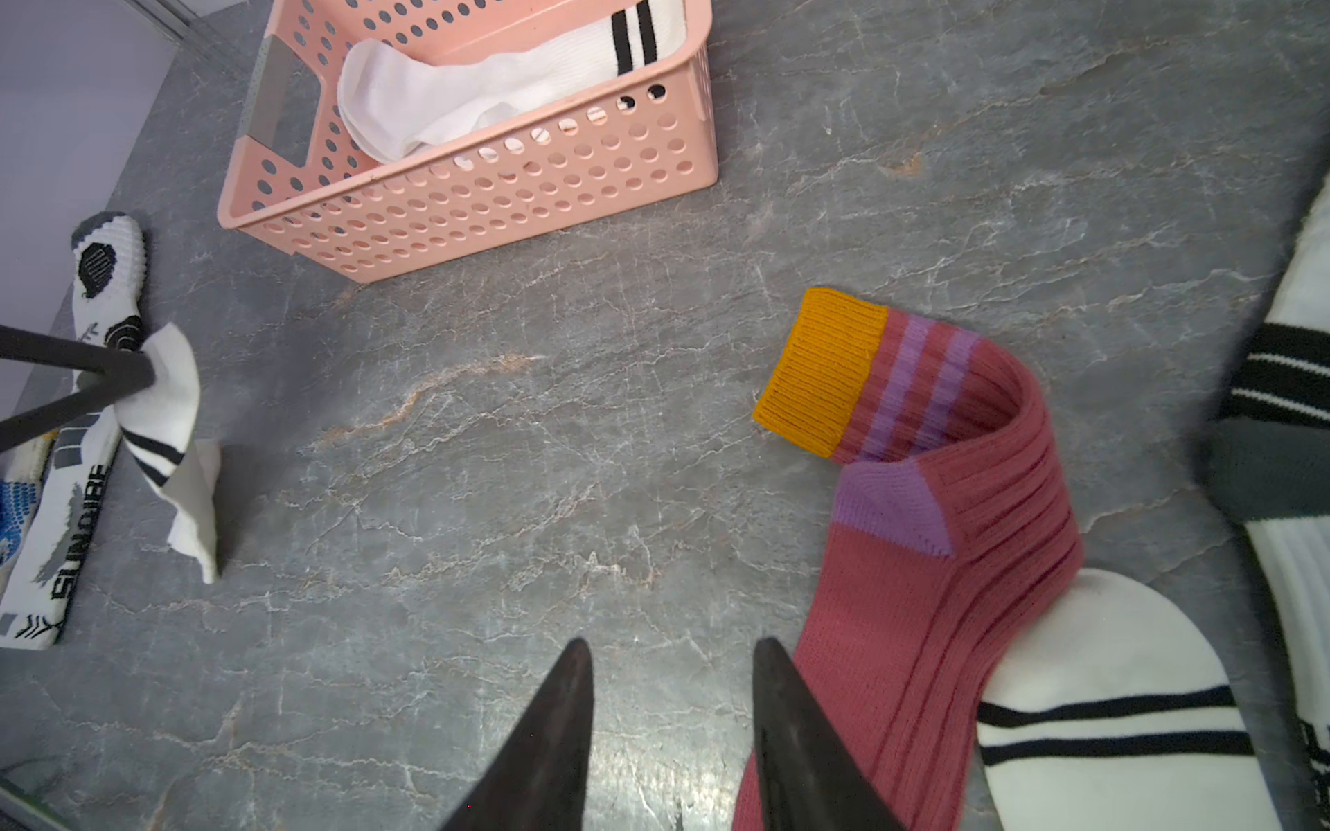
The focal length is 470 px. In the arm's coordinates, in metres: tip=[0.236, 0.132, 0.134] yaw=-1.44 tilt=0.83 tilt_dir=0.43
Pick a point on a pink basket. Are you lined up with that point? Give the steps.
Pink basket: at (616, 148)
Going straight down, the gripper lands at: (755, 615)
Error right in the image ≈ -0.052 m
Error up in the image ≈ 0.208 m
Image right, in the arm's axes = (cos(yaw), sin(yaw)) = (cos(-1.44), sin(-1.44)) = (0.130, -0.991)
Image up, in the arm's axes = (-sin(yaw), cos(yaw)) = (0.991, 0.130)
Move = error right · image right + error up · image up = -0.052 · (0.130, -0.991) + 0.208 · (0.991, 0.130) = (0.199, 0.079) m
Goal = tip + move = (0.236, 0.132) + (0.199, 0.079) = (0.435, 0.211) m
Length of the move = √(0.199² + 0.079²) = 0.214 m
Lined up (within 0.02 m)? 0.214 ≥ 0.02, so no
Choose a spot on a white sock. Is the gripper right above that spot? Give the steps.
White sock: at (409, 105)
Going straight down, the gripper lands at: (755, 615)
Error right in the image ≈ -0.241 m
Error up in the image ≈ 0.328 m
Image right, in the arm's axes = (cos(yaw), sin(yaw)) = (cos(-1.44), sin(-1.44)) = (0.130, -0.991)
Image up, in the arm's axes = (-sin(yaw), cos(yaw)) = (0.991, 0.130)
Move = error right · image right + error up · image up = -0.241 · (0.130, -0.991) + 0.328 · (0.991, 0.130) = (0.294, 0.281) m
Goal = tip + move = (0.236, 0.132) + (0.294, 0.281) = (0.530, 0.413) m
Length of the move = √(0.294² + 0.281²) = 0.407 m
Lined up (within 0.02 m)? 0.407 ≥ 0.02, so no
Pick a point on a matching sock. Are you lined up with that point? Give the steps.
Matching sock: at (953, 546)
Going straight down, the gripper lands at: (755, 615)
Error right in the image ≈ 0.078 m
Error up in the image ≈ 0.027 m
Image right, in the arm's axes = (cos(yaw), sin(yaw)) = (cos(-1.44), sin(-1.44)) = (0.130, -0.991)
Image up, in the arm's axes = (-sin(yaw), cos(yaw)) = (0.991, 0.130)
Move = error right · image right + error up · image up = 0.078 · (0.130, -0.991) + 0.027 · (0.991, 0.130) = (0.037, -0.074) m
Goal = tip + move = (0.236, 0.132) + (0.037, -0.074) = (0.273, 0.058) m
Length of the move = √(0.037² + (-0.074)²) = 0.083 m
Lined up (within 0.02 m)? 0.083 ≥ 0.02, so no
